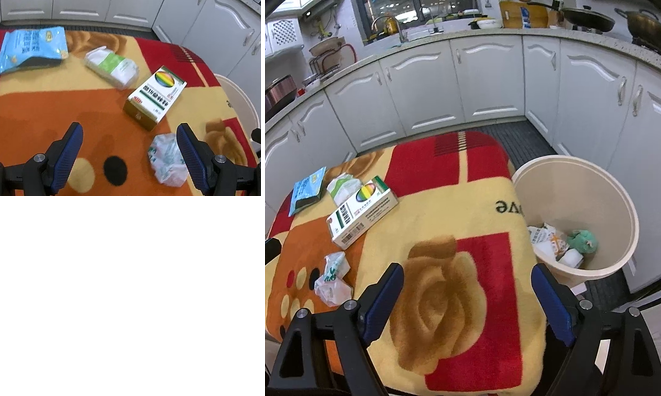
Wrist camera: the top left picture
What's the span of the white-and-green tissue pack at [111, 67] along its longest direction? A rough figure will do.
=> 8 centimetres.
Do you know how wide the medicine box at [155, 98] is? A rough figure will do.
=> 5 centimetres.
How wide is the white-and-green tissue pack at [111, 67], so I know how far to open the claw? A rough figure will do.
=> 4 centimetres.
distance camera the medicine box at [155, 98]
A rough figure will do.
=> 22 centimetres.
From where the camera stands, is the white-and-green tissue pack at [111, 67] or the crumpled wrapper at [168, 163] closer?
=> The crumpled wrapper.
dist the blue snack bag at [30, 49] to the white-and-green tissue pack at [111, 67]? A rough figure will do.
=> 12 centimetres.
